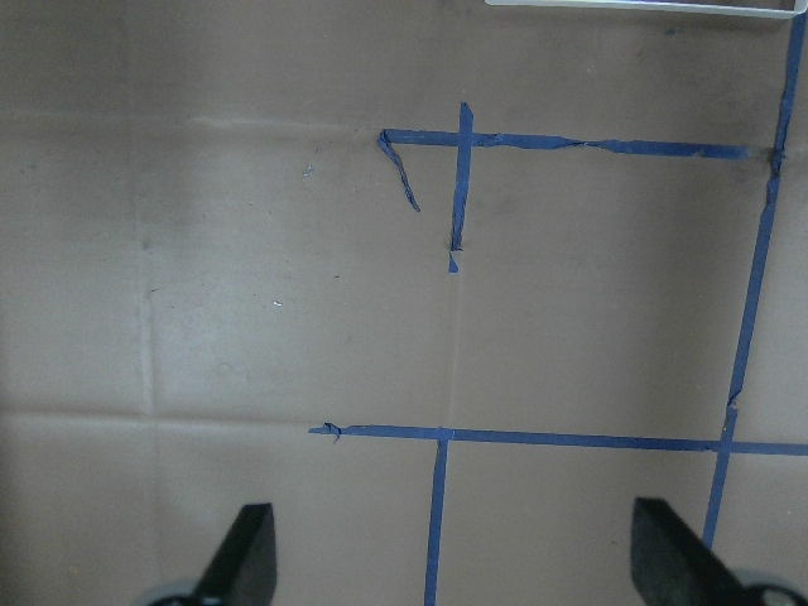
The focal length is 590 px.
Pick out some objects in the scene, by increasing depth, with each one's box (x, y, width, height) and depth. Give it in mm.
blue tape: [451, 102, 22, 149]; 438 mm
blue tape: [380, 129, 372, 31]; 441 mm
blue tape: [309, 423, 144, 18]; 493 mm
blue tape: [731, 442, 77, 14]; 495 mm
blue tape: [424, 439, 25, 167]; 503 mm

